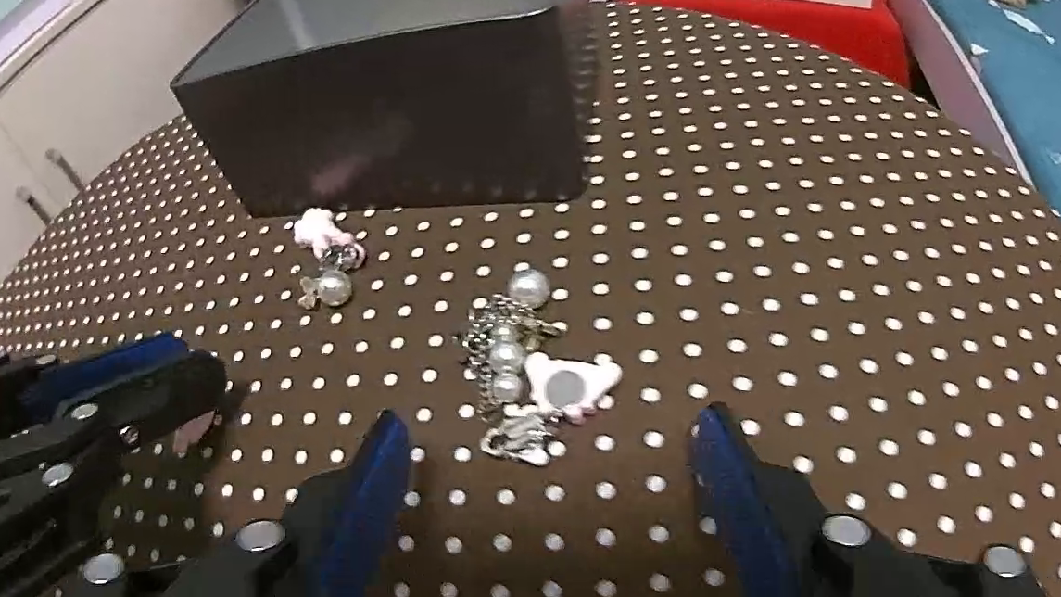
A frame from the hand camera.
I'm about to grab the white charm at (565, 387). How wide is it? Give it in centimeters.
2.0 centimeters

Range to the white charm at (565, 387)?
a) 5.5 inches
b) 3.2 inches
a

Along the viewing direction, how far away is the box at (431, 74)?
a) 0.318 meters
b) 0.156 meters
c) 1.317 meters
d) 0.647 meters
b

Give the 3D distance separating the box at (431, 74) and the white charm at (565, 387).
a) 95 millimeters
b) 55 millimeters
a

